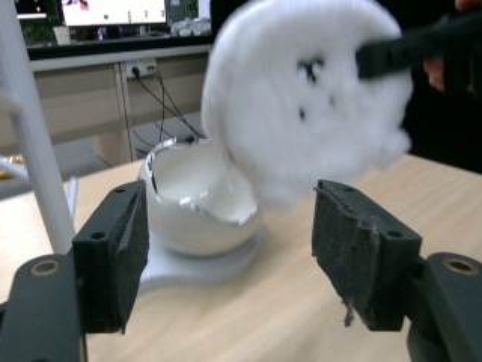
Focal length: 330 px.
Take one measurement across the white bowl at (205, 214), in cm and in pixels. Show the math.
Actual size ≈ 11.8 cm
Edges: (192, 143), (210, 254)
Size in pixels = √((210 − 192)² + (254 − 143)²) = 112 px
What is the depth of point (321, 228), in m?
0.098
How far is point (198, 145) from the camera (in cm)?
35.2
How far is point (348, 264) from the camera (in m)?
0.082
